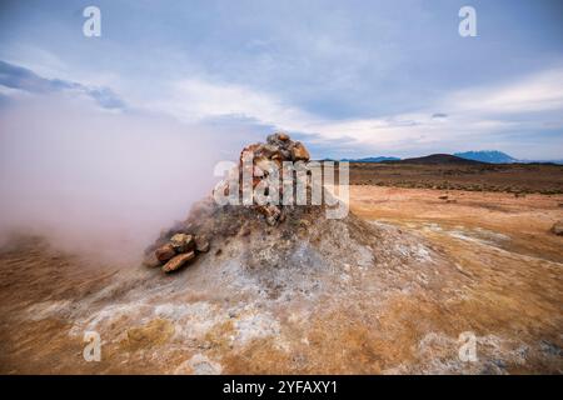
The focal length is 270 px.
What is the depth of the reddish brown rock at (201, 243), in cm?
572.9
